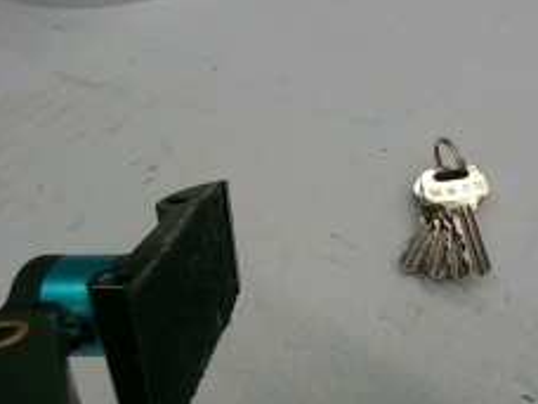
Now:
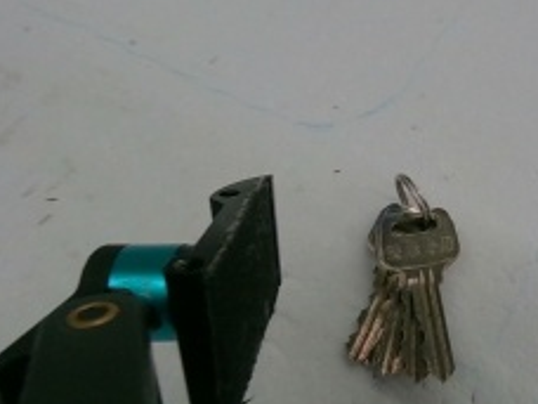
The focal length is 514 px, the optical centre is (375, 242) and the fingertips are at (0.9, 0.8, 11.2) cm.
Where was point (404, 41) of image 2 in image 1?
[434, 68]
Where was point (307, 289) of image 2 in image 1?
[365, 226]
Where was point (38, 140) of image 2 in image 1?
[142, 130]
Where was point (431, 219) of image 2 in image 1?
[466, 171]
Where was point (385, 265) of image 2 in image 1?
[429, 205]
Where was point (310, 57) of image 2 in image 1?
[358, 79]
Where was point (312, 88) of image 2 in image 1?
[361, 98]
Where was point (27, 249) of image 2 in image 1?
[135, 199]
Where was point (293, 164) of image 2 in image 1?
[349, 145]
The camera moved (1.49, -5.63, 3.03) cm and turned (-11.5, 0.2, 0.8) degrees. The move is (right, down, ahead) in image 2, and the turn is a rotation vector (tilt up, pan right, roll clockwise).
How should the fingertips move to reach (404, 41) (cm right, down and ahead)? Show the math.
Same point in image 1: (434, 68)
Lens distortion: small
Corrected for the turn = (434, 68) rotated by (11.5, -0.2, -0.8) degrees = (434, -58)
Disparity in y = -58 - 41 = -99 px
Pixels from centre = -58 - 242 = -300 px
Depth = (focal length * move down - pixels from centre * move ahead) / disparity = (514 * (-5.63) - (-300) * 3.03) / (-99) = (-2893.82 - (-909)) / (-99) = -1984.82 / (-99) = 20.0 cm
Right of the camera = (x - centre x) * depth / focal length = (404 - 375) * 20.0 / 514 = 1.1 cm
Down from the camera = (y - centre y) * depth / focal length = (41 - 242) * 20.0 / 514 = -7.8 cm
From the fingertips = (right, down, depth) - fingertips = (1.1, -7.8, 20.0) - (0.9, 0.8, 11.2) = (0.2, -8.6, 8.8) cm
Between the fingers? no
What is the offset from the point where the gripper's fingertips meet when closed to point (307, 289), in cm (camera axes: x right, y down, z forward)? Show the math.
Same point in image 1: (365, 226)
Lens distortion: small
Corrected for the turn = (365, 226) rotated by (11.5, -0.2, -0.8) degrees = (362, 121)
Disparity in y = 121 - 289 = -168 px
Pixels from centre = 121 - 242 = -121 px
Depth = (focal length * move down - pixels from centre * move ahead) / disparity = (514 * (-5.63) - (-121) * 3.03) / (-168) = (-2893.82 - (-366.63)) / (-168) = -2527.19 / (-168) = 15.0 cm
Right of the camera = (x - centre x) * depth / focal length = (307 - 375) * 15.0 / 514 = -2.0 cm
Down from the camera = (y - centre y) * depth / focal length = (289 - 242) * 15.0 / 514 = 1.4 cm
From the fingertips = (right, down, depth) - fingertips = (-2.0, 1.4, 15.0) - (0.9, 0.8, 11.2) = (-2.9, 0.6, 3.8) cm
Between the fingers? no
